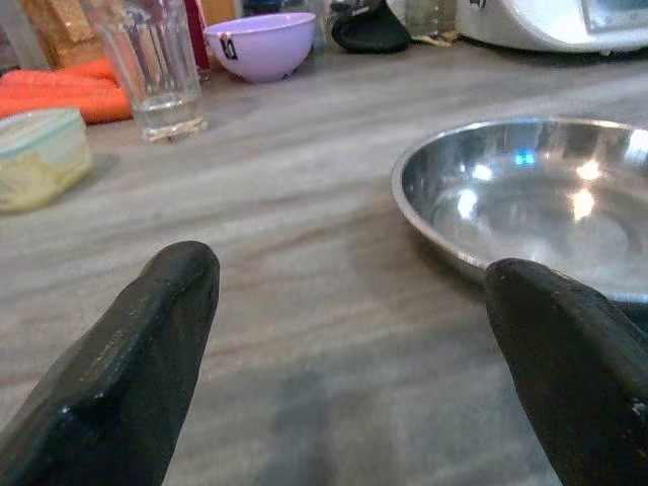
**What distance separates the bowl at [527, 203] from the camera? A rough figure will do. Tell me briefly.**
It's roughly 21 cm from the lens.

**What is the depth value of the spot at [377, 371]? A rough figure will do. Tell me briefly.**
Around 14 cm.

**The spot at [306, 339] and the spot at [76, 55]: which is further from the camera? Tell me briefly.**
It would be the spot at [76, 55].

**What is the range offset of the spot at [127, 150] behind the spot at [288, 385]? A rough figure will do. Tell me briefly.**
Close to 22 cm.

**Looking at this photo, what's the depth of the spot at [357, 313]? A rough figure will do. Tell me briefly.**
17 cm.

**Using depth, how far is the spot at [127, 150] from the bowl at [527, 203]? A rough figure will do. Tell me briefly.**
~32 cm

